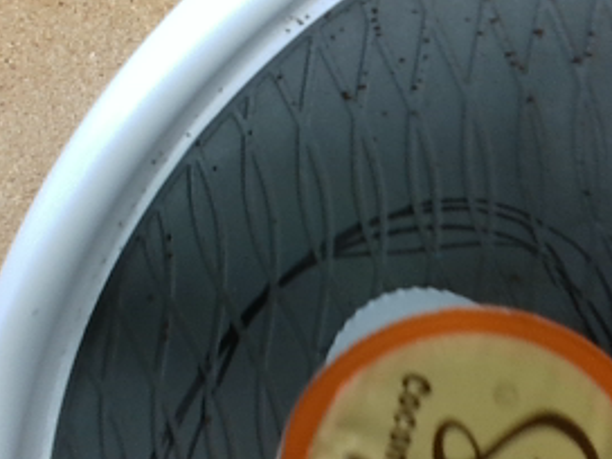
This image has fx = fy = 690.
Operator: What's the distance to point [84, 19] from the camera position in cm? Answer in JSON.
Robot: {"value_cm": 29.5}
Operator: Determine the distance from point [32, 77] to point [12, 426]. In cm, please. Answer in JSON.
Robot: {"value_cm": 21.1}
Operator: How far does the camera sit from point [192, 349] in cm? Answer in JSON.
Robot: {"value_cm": 13.0}
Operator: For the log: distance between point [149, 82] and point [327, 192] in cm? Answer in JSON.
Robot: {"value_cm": 3.6}
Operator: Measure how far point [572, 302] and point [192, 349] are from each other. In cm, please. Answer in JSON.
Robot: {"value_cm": 7.1}
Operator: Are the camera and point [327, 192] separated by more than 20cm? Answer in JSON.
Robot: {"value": false}
